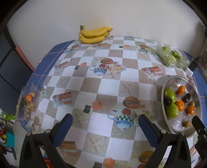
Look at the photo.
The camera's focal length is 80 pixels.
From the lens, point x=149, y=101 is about 9 inches away.
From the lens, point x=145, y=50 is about 13 inches away.
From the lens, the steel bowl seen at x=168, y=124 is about 6 inches away.
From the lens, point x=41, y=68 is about 16 inches away.
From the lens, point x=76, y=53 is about 15 inches away.
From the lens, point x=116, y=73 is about 11 inches away.
